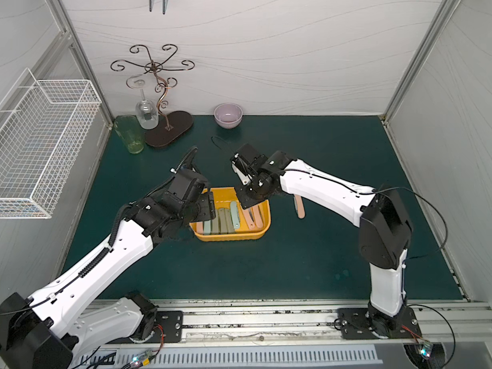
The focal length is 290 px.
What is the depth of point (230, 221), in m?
0.928
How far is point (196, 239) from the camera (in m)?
0.889
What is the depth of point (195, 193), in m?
0.598
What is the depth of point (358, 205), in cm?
50.9
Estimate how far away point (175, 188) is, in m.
0.587
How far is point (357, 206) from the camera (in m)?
0.506
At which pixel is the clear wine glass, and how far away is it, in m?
(150, 120), 0.943 m
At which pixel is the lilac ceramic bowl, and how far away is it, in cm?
(227, 116), 120.8 cm
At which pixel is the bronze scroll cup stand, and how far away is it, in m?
(170, 129), 1.179 m
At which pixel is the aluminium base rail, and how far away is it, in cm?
(305, 322), 76.8 cm
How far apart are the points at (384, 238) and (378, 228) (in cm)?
2.0
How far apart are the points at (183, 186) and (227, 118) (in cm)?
65.8
